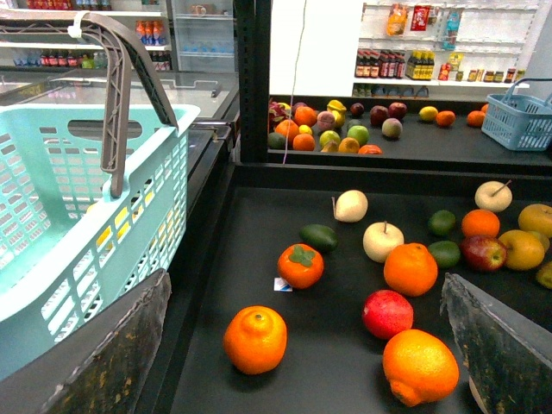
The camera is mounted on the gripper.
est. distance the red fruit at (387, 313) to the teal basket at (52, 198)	535 millimeters
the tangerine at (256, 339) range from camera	465 millimeters
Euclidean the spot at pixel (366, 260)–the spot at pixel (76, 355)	697 millimeters
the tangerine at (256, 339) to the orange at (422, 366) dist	216 millimeters
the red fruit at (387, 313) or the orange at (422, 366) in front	the orange
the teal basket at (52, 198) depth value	510 millimeters
